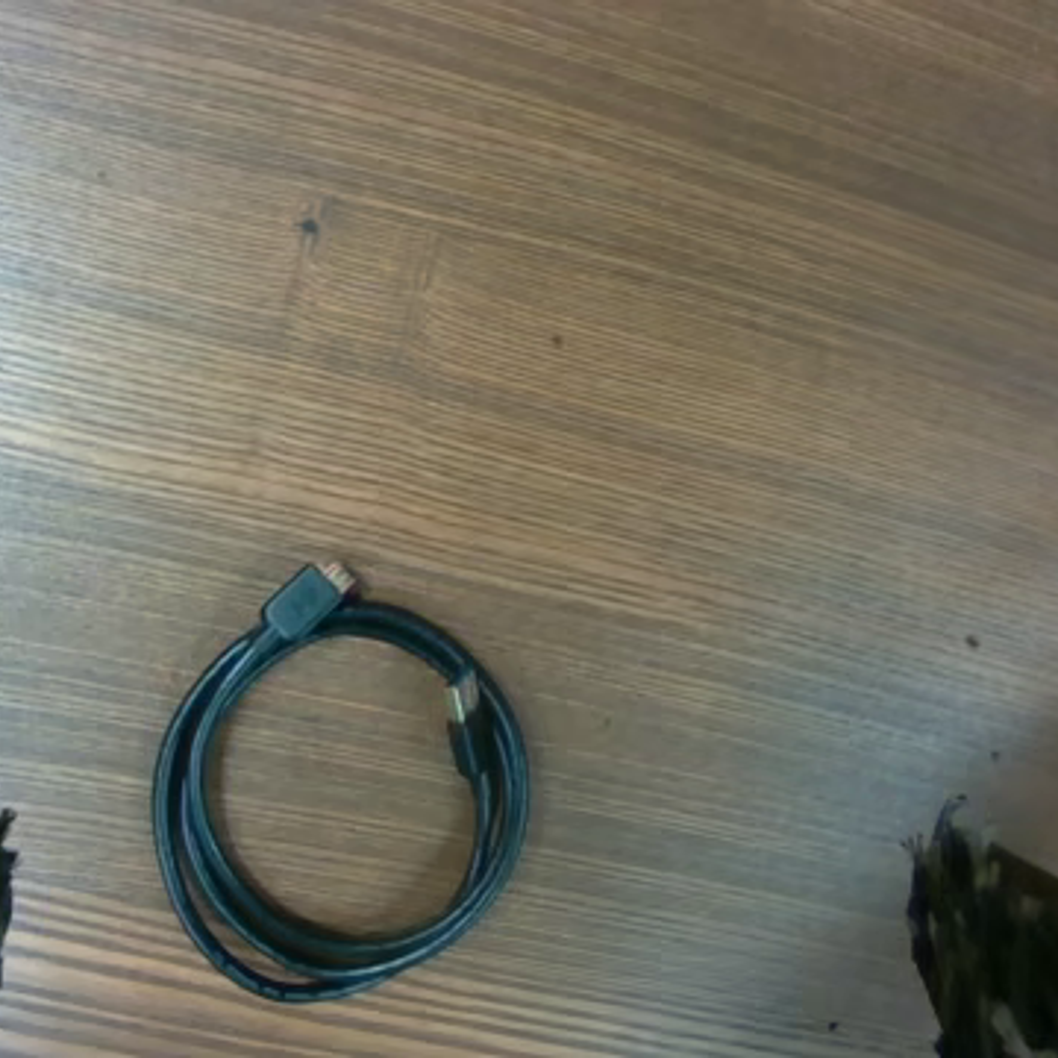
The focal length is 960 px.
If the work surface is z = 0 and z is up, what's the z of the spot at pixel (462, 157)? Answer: About 0.0 cm
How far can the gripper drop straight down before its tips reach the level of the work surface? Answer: About 20.3 cm
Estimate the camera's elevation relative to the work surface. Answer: About 29.6 cm
